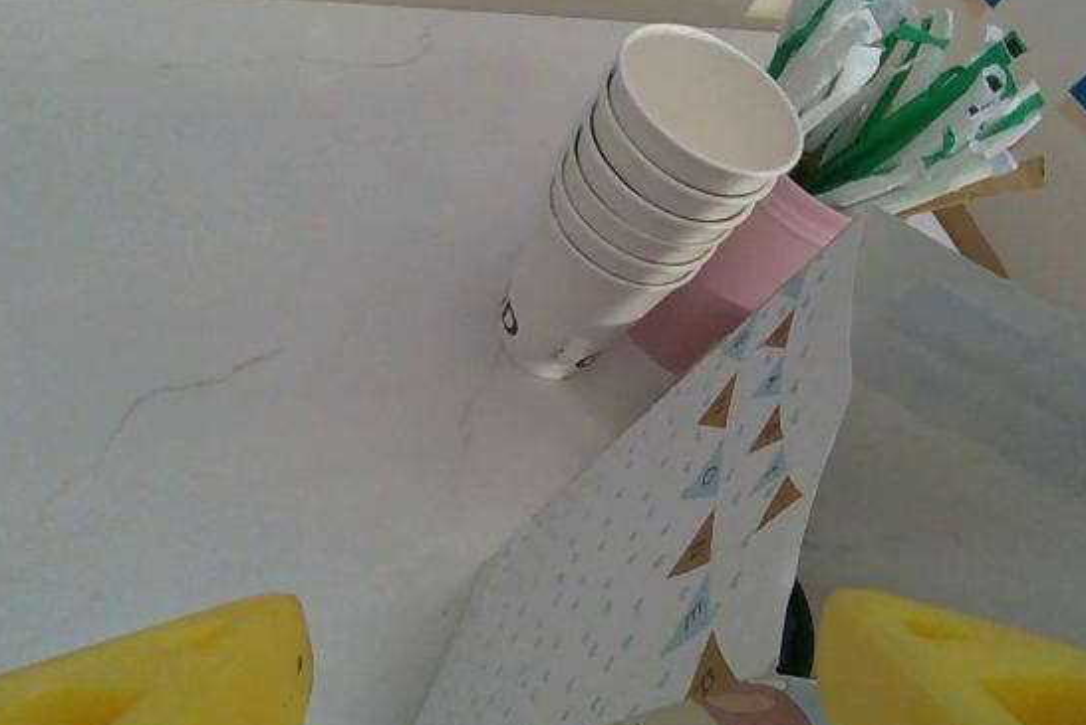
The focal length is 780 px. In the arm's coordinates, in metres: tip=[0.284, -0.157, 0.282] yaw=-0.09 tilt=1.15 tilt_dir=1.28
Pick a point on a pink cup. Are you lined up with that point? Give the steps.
Pink cup: pixel (791, 223)
Spot straight below the gripper: below the picture
Error right in the picture ≈ 0.181 m
Error up in the picture ≈ 0.255 m
Picture right, in the arm's axes = (cos(yaw), sin(yaw)) = (cos(-0.09), sin(-0.09)) = (0.996, -0.090)
Picture up, in the arm's axes = (-sin(yaw), cos(yaw)) = (0.090, 0.996)
Move = error right × picture right + error up × picture up = 0.181 × (0.996, -0.090) + 0.255 × (0.090, 0.996) = (0.203, 0.238) m
Goal = tip + move = (0.284, -0.157) + (0.203, 0.238) = (0.487, 0.081) m
Length of the move = √(0.203² + 0.238²) = 0.313 m
Lined up (within 0.02 m)? 0.313 ≥ 0.02, so no
